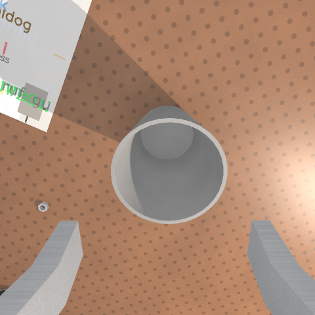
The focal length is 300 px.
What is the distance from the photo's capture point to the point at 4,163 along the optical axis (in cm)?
32.8

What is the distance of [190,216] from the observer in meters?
0.234

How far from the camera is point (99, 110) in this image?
0.305m

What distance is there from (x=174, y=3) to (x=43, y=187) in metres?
0.236

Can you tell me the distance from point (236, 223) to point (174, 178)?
120 mm

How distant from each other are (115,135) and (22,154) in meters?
0.104

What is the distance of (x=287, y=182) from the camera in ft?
1.091

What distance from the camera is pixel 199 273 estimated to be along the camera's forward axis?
0.384 metres

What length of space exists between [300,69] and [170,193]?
17.4cm

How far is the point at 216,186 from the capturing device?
230 millimetres

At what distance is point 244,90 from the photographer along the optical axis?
0.966 feet

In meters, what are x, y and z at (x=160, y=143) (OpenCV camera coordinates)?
(0.003, -0.015, 0.313)

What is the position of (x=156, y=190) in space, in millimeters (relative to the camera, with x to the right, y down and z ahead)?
(-1, 30, 268)

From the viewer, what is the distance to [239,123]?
30.8 centimetres

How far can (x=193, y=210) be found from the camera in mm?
237

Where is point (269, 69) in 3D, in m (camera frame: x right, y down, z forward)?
(0.110, -0.086, 0.287)
